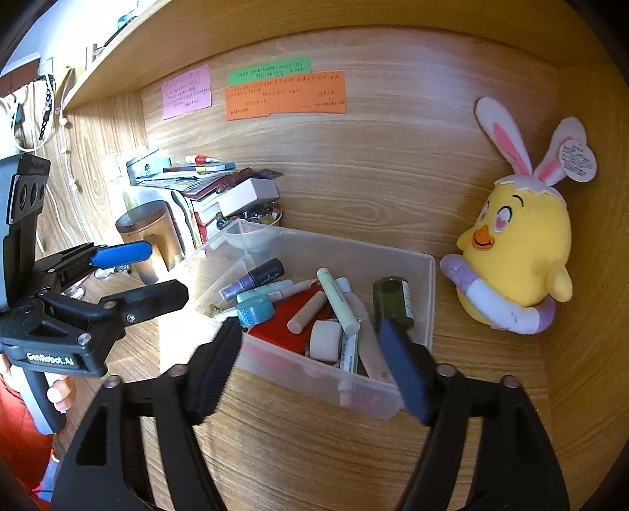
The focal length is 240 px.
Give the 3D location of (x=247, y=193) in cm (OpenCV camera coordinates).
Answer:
(-9.3, -10.1, 34.3)

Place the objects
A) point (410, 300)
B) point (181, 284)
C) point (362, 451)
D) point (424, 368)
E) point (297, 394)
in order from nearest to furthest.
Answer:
point (424, 368)
point (181, 284)
point (362, 451)
point (297, 394)
point (410, 300)

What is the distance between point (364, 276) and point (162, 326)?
0.268m

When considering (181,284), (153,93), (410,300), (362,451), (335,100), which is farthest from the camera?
(153,93)

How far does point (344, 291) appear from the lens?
0.283 m

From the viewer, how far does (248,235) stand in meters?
0.334

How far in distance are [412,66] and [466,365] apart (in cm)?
36.5

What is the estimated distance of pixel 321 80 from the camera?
10.79 inches

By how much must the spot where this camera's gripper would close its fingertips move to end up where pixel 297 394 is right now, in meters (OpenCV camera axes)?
(-0.013, 0.087, 0.074)

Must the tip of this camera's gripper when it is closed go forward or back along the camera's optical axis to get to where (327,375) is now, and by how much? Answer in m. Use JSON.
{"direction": "forward", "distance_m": 0.022}

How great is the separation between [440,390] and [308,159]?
35.6cm

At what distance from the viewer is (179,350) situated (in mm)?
242

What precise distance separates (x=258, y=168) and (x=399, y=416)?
0.409 meters

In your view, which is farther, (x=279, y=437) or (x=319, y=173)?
(x=319, y=173)

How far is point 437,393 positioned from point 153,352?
29.7cm

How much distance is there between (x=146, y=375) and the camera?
20.9cm

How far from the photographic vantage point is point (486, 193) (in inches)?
10.66

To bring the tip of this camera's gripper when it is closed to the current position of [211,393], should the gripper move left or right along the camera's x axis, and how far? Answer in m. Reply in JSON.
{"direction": "left", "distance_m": 0.034}

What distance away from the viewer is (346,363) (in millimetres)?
203

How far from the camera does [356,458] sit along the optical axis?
14.7 centimetres

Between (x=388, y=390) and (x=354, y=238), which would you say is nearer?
(x=388, y=390)

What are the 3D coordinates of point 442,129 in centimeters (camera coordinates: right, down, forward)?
(17.7, -17.5, 25.4)

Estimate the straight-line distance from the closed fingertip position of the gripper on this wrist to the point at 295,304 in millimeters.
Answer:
147

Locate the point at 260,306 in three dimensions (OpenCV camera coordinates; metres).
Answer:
(-0.050, 0.045, 0.240)

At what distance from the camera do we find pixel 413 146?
285 millimetres

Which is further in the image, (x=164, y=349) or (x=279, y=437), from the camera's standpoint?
(x=164, y=349)

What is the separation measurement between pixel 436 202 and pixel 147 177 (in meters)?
0.491
